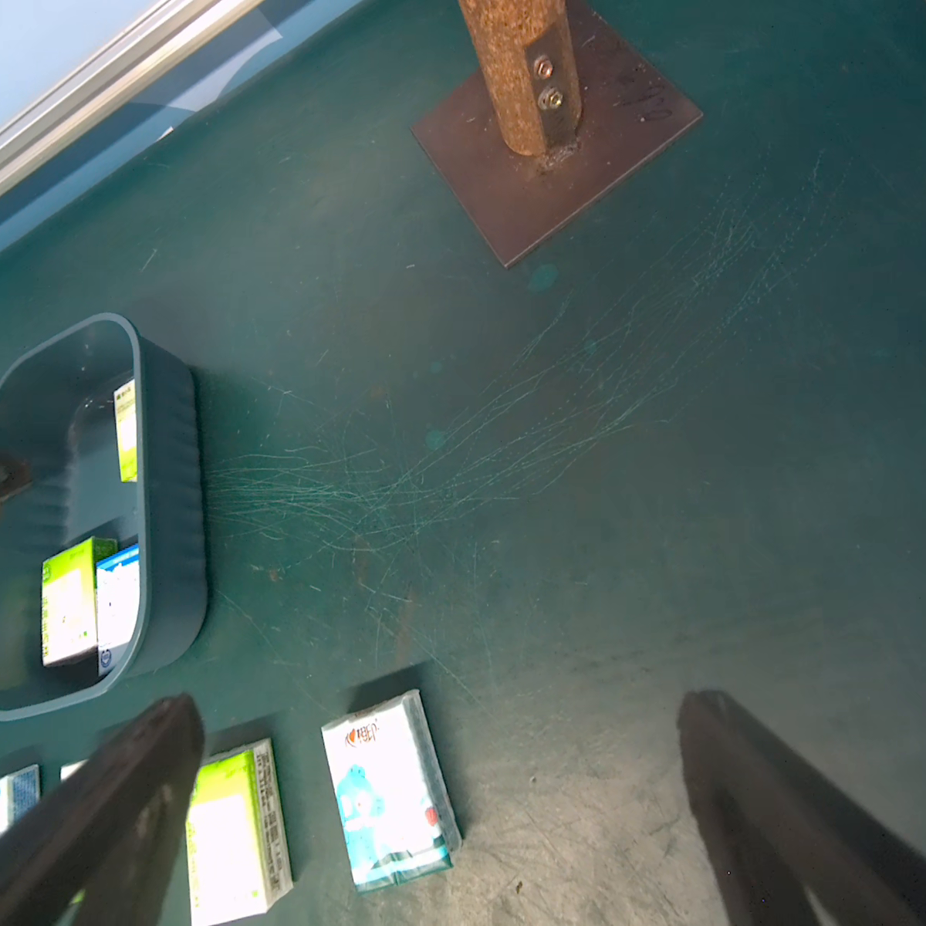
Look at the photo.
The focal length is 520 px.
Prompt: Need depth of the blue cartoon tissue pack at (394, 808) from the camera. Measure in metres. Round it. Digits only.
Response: 0.27

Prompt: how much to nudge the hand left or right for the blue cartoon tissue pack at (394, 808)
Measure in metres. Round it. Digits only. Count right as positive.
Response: -0.02

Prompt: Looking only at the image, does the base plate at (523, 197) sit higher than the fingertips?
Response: yes

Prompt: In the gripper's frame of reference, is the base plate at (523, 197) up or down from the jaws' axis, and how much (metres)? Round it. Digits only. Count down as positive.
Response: -0.07

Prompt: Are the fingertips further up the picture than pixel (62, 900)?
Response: yes

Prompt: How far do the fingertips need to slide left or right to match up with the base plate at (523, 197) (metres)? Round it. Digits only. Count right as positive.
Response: 0.06

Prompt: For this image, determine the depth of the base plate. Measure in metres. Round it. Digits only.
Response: 0.35

